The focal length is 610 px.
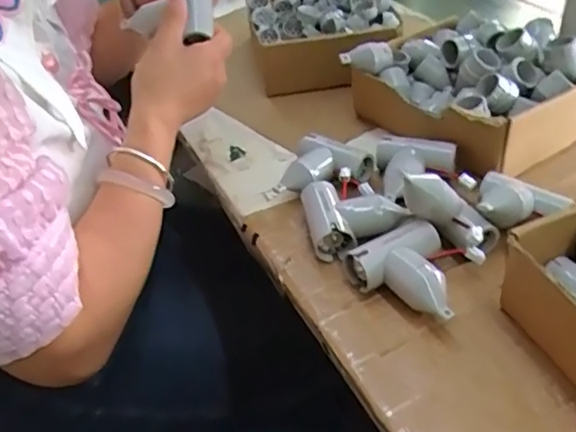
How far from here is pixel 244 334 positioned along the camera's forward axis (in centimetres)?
71.0

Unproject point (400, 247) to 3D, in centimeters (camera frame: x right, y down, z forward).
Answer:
(8.8, 2.5, 47.7)

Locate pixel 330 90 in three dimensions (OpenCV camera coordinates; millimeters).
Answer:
(55, -160, 770)

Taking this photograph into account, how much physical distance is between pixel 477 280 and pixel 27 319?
0.343m

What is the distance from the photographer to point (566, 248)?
44.6cm

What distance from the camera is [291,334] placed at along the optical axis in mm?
716

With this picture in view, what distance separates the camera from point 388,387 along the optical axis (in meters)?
0.412

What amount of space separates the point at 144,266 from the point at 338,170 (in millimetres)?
202

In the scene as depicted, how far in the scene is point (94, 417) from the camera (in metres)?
0.628

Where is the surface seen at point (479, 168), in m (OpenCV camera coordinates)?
(0.184, -0.046, 0.580)

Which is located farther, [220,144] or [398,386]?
[220,144]

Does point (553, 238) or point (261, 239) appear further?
point (261, 239)

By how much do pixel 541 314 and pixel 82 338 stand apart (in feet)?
1.102

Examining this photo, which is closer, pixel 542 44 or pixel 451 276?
pixel 451 276

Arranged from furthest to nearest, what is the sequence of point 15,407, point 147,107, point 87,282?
point 15,407
point 147,107
point 87,282

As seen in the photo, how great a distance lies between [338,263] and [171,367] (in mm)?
267

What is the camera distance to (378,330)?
1.479 ft

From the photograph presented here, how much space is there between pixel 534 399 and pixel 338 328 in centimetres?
14.2

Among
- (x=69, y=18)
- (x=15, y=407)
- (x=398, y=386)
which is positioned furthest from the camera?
(x=69, y=18)

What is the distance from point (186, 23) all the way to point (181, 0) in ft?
0.075

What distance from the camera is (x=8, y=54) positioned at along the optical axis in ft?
1.640

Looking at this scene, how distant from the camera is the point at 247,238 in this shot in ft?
1.843

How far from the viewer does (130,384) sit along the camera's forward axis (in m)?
0.638
